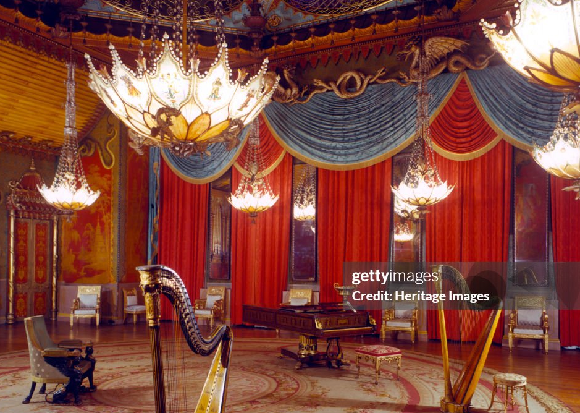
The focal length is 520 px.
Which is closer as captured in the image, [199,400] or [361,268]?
[199,400]

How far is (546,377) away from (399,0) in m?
5.88

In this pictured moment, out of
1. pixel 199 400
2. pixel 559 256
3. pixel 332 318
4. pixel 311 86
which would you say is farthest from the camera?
pixel 311 86

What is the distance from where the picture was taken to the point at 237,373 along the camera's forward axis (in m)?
6.34

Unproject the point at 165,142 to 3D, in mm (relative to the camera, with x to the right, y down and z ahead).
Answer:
(-1022, -526, 4253)

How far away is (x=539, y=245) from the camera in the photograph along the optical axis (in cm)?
825

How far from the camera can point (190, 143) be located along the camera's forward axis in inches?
168

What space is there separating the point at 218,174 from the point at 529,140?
5644 mm

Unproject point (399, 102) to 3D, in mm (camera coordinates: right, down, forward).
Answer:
(1842, -1744, 8735)

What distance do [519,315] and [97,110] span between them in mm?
8719

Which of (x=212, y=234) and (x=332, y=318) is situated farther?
(x=212, y=234)

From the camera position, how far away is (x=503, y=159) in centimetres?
831

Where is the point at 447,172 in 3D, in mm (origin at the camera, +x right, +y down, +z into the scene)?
(2637, -564, 8731)

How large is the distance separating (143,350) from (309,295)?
120 inches

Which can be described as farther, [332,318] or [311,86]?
[311,86]

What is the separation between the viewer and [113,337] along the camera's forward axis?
8.95 meters

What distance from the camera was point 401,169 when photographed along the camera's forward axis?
931 cm

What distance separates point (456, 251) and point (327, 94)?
141 inches

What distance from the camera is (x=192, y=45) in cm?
443

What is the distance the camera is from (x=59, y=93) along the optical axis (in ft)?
31.6

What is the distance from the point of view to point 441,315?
436cm

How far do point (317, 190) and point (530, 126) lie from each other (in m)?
3.77

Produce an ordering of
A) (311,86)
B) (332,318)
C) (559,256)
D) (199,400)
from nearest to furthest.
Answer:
(199,400) < (332,318) < (559,256) < (311,86)
